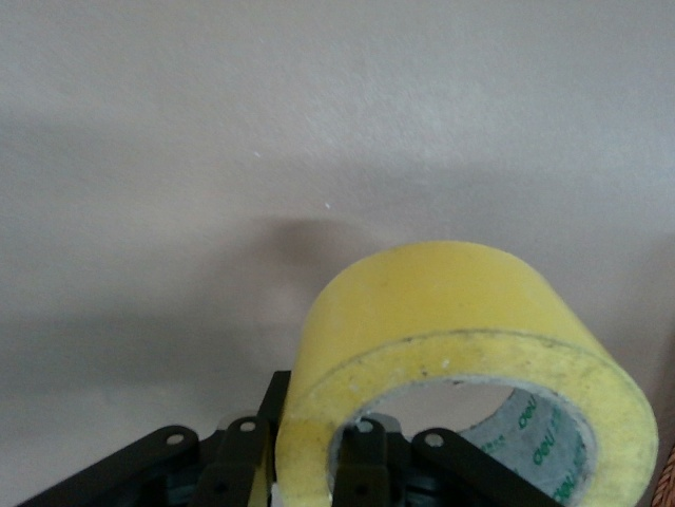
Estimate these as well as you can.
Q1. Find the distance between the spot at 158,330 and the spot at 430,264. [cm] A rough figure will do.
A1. 13 centimeters

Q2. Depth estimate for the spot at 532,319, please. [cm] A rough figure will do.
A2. 10 centimeters

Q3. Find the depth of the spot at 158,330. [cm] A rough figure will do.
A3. 19 centimeters

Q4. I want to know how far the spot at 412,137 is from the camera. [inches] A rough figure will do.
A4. 8 inches

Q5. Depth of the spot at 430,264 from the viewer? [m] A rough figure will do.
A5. 0.13 meters

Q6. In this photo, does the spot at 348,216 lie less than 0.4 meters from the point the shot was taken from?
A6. yes

